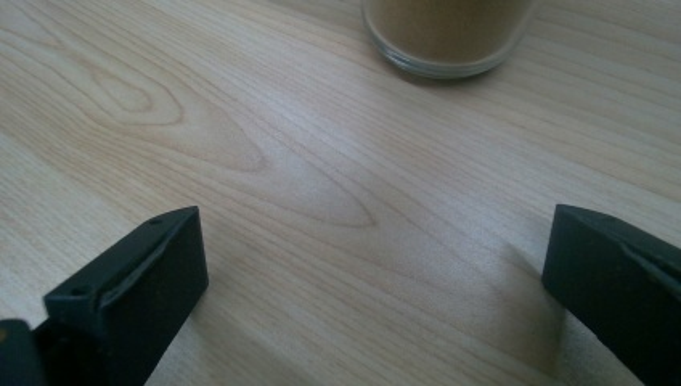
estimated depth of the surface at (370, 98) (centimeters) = 11.3
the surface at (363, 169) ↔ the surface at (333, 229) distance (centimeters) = 2.0
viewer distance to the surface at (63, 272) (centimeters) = 8.9
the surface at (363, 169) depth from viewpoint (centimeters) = 10.1
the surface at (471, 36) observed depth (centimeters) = 9.9
